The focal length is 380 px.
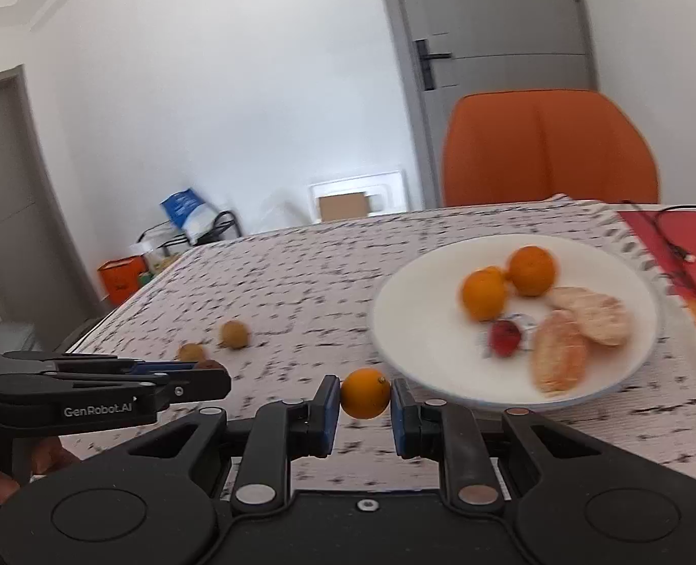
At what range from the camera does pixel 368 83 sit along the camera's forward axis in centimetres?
154.1

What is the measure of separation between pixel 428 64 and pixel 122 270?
2.18 m

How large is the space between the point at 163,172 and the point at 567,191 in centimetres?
209.4

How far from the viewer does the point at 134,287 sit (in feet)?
7.38

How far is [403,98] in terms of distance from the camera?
1542mm

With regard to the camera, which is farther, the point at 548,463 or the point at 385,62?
the point at 385,62

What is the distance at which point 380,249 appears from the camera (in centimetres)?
44.6

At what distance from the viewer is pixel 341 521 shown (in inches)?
1.97

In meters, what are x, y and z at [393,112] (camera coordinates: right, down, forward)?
(0.194, -0.767, 1.582)

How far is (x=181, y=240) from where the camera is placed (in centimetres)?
202.1

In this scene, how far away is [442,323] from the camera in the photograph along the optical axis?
28.8 cm

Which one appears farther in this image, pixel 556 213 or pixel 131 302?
pixel 131 302

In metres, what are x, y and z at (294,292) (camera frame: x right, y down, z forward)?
(-0.056, 0.010, 0.396)

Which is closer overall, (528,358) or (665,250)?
(528,358)

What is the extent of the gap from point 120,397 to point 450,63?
169.1 centimetres

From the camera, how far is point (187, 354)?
12.22 inches

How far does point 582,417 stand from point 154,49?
2366 millimetres
